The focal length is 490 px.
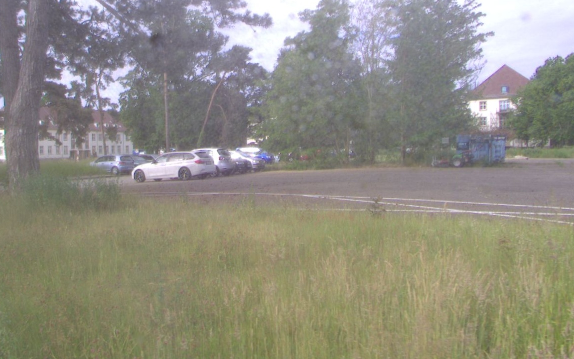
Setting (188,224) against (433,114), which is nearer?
(188,224)

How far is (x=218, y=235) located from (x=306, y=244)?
139cm

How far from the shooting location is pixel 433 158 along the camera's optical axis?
28906 millimetres

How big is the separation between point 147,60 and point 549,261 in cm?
1422

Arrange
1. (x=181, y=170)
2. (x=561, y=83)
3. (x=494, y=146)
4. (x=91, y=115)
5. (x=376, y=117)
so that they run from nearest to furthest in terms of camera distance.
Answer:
(x=181, y=170) → (x=376, y=117) → (x=494, y=146) → (x=91, y=115) → (x=561, y=83)

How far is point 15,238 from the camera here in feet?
20.6

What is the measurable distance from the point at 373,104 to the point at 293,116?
184 inches

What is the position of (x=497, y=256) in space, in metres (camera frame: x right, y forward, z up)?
(1.92, 4.91, -0.68)

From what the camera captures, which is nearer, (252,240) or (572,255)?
(572,255)

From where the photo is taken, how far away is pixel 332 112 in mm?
31386

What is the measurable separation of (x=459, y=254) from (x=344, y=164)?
2568 cm

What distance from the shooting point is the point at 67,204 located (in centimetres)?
862

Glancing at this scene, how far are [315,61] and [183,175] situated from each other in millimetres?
11759

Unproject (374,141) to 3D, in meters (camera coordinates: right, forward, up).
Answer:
(5.11, 30.34, 2.21)

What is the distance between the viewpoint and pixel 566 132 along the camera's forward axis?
2694 inches

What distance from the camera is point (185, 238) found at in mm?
6257

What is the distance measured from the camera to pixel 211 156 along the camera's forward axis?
24.2 meters

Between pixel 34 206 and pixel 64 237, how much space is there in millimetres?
2615

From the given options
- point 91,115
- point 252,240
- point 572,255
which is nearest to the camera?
point 572,255

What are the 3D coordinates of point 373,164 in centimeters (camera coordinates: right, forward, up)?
(504, 3008, 88)

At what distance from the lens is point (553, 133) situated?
7238 centimetres

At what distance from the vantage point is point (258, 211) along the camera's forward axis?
863 centimetres

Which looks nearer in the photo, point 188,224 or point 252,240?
point 252,240
